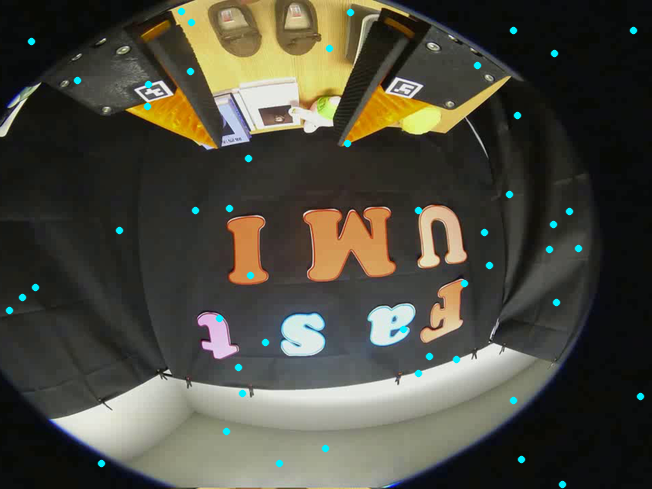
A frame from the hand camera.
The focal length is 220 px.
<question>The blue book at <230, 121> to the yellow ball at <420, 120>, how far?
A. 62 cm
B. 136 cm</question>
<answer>A</answer>
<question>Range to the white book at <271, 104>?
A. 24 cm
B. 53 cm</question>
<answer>B</answer>
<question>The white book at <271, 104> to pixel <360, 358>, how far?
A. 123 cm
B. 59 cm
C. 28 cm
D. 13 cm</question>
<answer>A</answer>
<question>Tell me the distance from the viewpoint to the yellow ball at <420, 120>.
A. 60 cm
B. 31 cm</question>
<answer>A</answer>
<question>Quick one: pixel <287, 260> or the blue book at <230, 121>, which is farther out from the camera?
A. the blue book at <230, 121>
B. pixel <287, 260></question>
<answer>B</answer>
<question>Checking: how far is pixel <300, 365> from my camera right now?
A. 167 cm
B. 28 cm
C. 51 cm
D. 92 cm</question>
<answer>D</answer>
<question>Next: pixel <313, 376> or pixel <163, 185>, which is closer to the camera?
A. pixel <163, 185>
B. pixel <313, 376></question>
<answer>A</answer>
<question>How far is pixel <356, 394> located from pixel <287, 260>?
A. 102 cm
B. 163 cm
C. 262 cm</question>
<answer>A</answer>
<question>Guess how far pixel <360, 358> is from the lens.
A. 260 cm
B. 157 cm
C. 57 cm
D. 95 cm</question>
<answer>D</answer>
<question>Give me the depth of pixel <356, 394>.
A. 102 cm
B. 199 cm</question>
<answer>A</answer>
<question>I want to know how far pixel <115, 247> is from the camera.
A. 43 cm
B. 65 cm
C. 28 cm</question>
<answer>B</answer>
